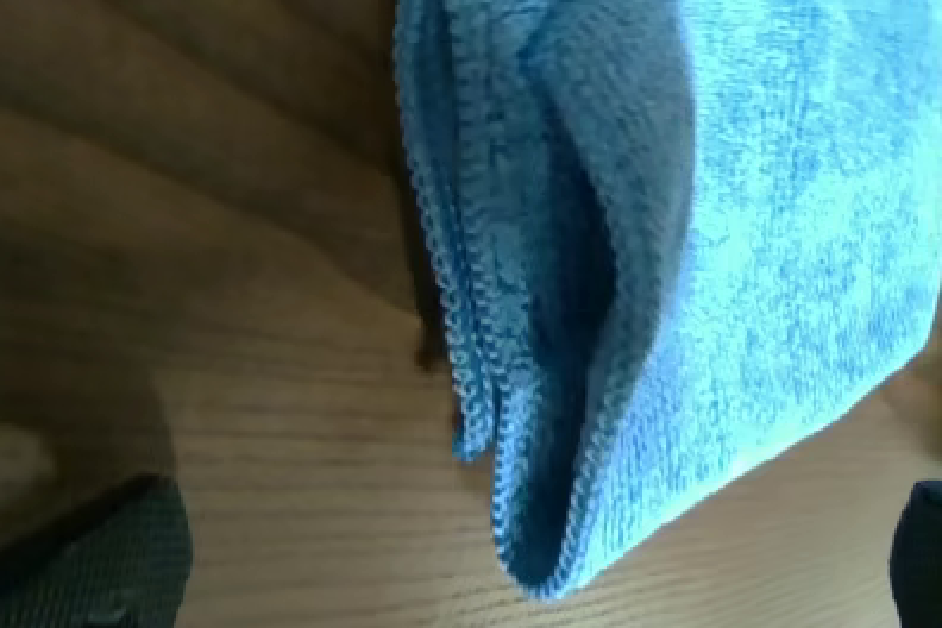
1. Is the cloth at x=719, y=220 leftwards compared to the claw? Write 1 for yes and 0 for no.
0
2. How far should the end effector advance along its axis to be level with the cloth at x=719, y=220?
0.058 m
